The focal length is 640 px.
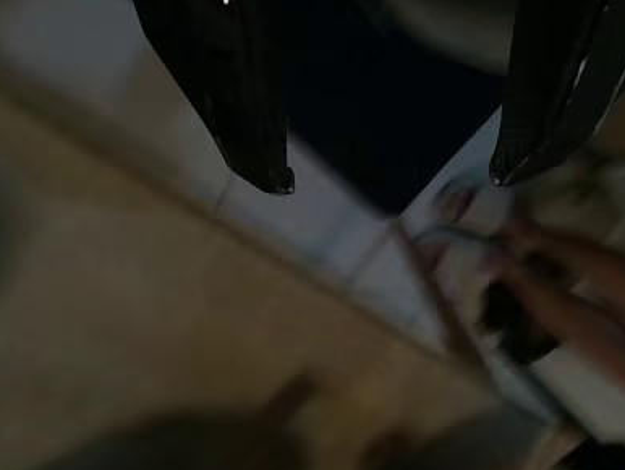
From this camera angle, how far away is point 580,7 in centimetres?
7.4

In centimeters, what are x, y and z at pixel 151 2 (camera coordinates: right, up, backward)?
(-1.9, 2.7, -7.6)

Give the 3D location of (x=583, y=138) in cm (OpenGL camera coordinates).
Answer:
(3.9, 1.4, -9.1)

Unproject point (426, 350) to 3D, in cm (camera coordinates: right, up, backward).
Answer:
(3.6, -3.7, -20.0)

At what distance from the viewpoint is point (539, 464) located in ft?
0.969

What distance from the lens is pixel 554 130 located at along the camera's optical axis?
0.089m

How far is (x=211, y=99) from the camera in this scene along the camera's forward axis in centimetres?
8.8

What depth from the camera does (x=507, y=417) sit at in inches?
9.81

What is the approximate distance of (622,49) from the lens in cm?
7.5

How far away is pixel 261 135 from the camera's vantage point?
0.318 ft

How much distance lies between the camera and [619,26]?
73mm

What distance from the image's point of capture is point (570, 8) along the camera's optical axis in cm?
7.6
